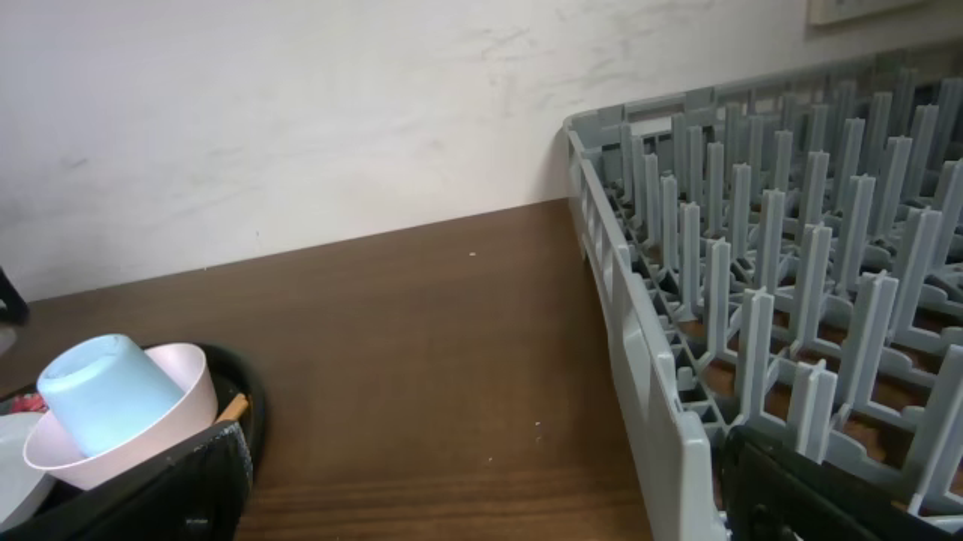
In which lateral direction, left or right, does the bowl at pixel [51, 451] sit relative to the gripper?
I'd say left.
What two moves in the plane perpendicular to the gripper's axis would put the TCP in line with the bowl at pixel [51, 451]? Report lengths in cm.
It's 29.0 centimeters left and 17.8 centimeters down in the gripper's frame.
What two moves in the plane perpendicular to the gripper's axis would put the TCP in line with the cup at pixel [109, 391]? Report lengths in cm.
The sideways and vertical offset from the gripper's axis to the cup at pixel [109, 391] is 24.8 centimeters left and 13.8 centimeters down.
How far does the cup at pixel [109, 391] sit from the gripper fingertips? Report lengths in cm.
34.0 centimeters away.
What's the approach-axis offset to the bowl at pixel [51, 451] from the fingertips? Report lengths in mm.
173 millimeters in the pointing direction.
